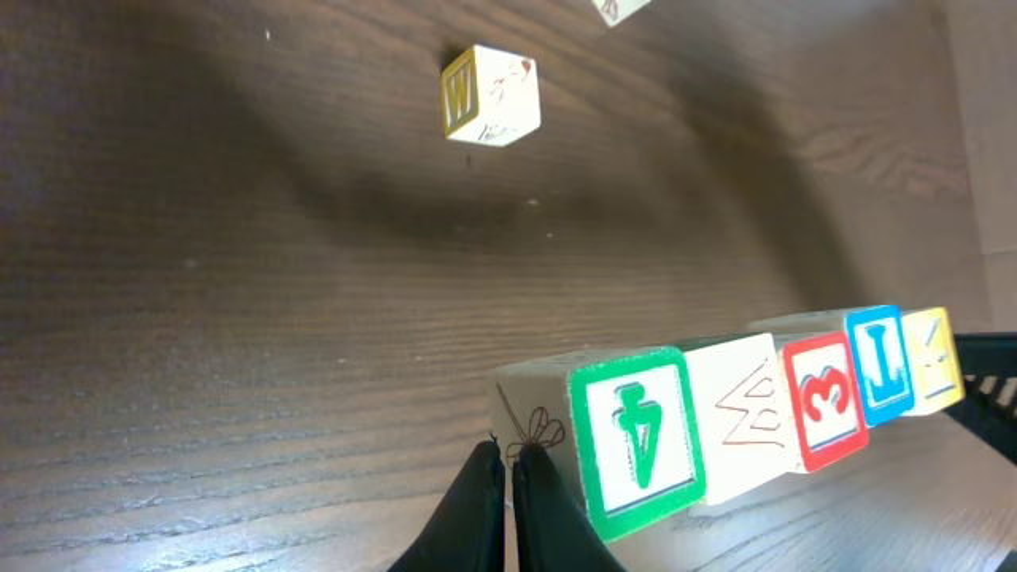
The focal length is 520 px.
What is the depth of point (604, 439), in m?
0.09
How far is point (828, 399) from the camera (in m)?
0.12
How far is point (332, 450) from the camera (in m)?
0.19
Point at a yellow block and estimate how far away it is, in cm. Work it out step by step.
Pixel: (927, 323)
Edge pixels: (931, 309), (935, 410)
Span in the image = √((935 - 931)² + (410 - 309)²) = 101 px
Real span ≈ 3.2 cm
Distance from the camera = focal length × real span / span in the image = 520 × 3.2 / 101 = 16.5 cm
